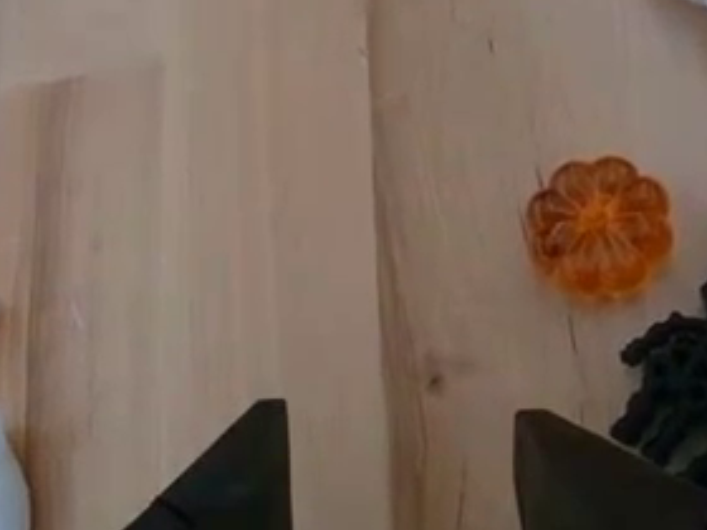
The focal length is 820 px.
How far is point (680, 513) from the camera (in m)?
0.077
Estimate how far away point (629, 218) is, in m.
0.129
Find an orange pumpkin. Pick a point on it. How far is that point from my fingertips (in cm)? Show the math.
Where the fingertips would meet: at (449, 453), depth ≈ 11.0 cm
Orange pumpkin: at (602, 205), depth ≈ 13.0 cm
Forward = object depth - fingertip depth = 13.0 - 11.0 = 2.0 cm
Right of the fingertips ≈ 2.6 cm
Down from the fingertips ≈ -3.6 cm
Distance = √(forward² + right² + down²) = √(2.0² + 2.6² + (-3.6)²) = 4.9 cm
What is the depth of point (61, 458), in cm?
16.4
